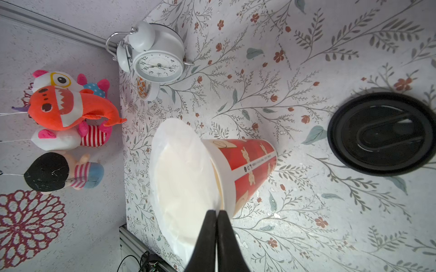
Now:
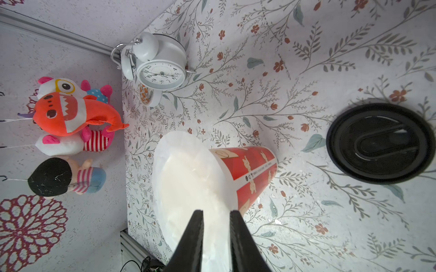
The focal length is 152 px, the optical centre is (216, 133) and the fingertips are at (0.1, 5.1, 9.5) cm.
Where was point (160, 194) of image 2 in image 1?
[156, 186]
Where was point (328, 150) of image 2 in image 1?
[330, 142]
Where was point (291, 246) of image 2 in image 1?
[291, 240]
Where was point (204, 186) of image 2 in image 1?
[199, 178]
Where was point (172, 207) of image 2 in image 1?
[168, 199]
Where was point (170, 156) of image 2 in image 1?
[167, 145]
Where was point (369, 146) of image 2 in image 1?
[372, 137]
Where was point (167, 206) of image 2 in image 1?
[163, 198]
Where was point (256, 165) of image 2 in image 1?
[255, 157]
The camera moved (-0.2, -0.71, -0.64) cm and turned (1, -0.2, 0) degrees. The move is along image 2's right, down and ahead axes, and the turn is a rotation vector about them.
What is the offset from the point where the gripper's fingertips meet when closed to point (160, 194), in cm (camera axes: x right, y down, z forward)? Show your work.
In image 1: (156, 186)
Lens distortion: small
With the camera's turn undone = (156, 186) rotated by (-1, 0.2, 0) degrees = (156, 189)
Shift in y = 189 - 194 = -5 px, too small to triangulate
Estimated depth: about 16.3 cm
Right of the camera: about -6.0 cm
Down from the camera: about 6.1 cm
From the fingertips = (right, down, depth) - fingertips = (-6.0, 6.1, 16.3) - (0.1, 5.1, 9.5) = (-6.1, 1.0, 6.8) cm
If I closed now, would that point be between the fingertips? no
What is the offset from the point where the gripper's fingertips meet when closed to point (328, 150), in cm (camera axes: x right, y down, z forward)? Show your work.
In image 1: (330, 142)
Lens distortion: small
With the camera's turn undone = (330, 142) rotated by (-1, 0.2, 0) degrees = (331, 145)
Shift in y = 145 - 150 = -5 px, too small to triangulate
Estimated depth: about 20.6 cm
Right of the camera: about 15.3 cm
Down from the camera: about 2.2 cm
From the fingertips = (right, down, depth) - fingertips = (15.3, 2.2, 20.6) - (0.1, 5.1, 9.5) = (15.2, -2.9, 11.1) cm
If I closed now, would that point be between the fingertips? no
